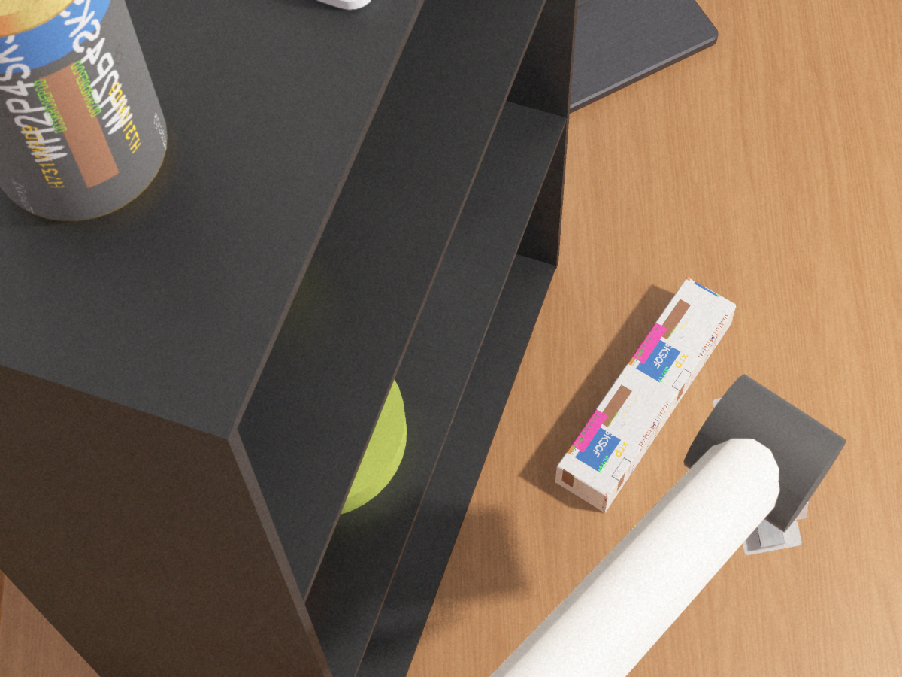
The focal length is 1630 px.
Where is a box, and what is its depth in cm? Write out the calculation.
Location: (645, 395)
Endpoints: (576, 495), (712, 291)
Size in the image = √((712 − 576)² + (495 − 291)²) = 245 px
Real size ≈ 19.7 cm
Depth = focal length × real size ÷ size in the image = 1630 × 19.7 ÷ 245 = 131.1 cm
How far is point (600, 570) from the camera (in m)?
0.704
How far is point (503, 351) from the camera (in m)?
1.308
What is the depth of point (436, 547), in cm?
124.0
